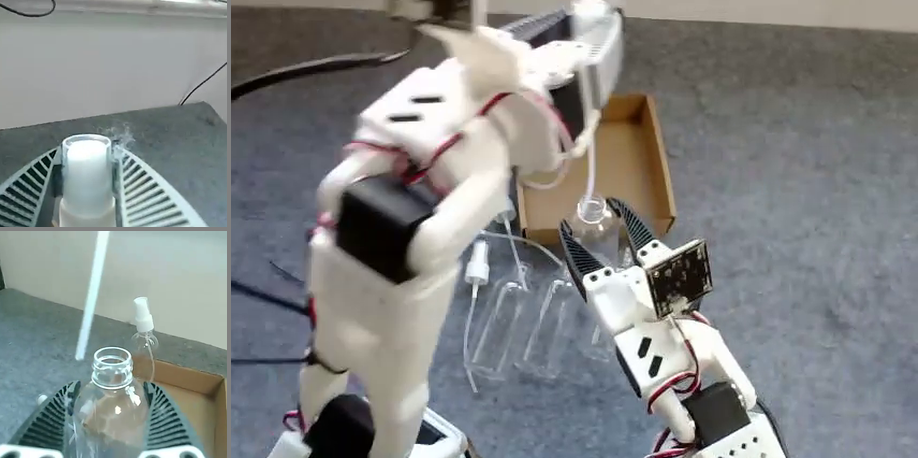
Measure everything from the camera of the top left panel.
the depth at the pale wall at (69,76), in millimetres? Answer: about 529 millimetres
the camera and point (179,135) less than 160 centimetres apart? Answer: yep
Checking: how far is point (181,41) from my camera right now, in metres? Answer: about 0.606 metres
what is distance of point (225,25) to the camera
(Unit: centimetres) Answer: about 63.4 centimetres
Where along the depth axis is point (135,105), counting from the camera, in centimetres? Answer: about 68.0 centimetres
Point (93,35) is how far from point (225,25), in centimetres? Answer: about 29.0 centimetres
